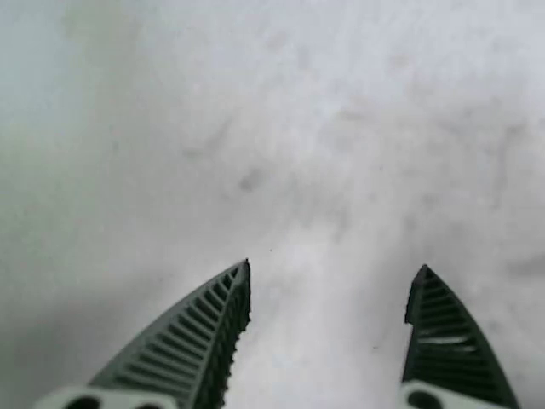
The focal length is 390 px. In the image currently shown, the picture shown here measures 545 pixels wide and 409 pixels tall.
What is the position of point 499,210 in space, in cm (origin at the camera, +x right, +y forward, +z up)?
(8.8, 14.5, -0.4)

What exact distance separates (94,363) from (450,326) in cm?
12.6

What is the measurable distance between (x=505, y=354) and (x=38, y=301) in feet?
0.582

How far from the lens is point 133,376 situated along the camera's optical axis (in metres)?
0.078

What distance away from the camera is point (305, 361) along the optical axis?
146 millimetres

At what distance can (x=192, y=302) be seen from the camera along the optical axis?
0.327 ft

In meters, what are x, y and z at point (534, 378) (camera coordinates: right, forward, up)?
(0.102, 0.145, -0.068)

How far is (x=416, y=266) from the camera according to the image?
5.73 inches

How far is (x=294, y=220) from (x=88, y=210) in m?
0.079

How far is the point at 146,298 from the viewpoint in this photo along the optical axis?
0.485 feet

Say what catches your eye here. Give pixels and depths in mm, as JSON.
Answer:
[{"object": "blurred white table", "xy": [255, 127], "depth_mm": 148}]

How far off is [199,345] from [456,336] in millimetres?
59

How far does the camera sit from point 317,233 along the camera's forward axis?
147 millimetres

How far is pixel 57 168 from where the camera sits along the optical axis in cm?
15.0

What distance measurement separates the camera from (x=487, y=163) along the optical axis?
14.6 cm
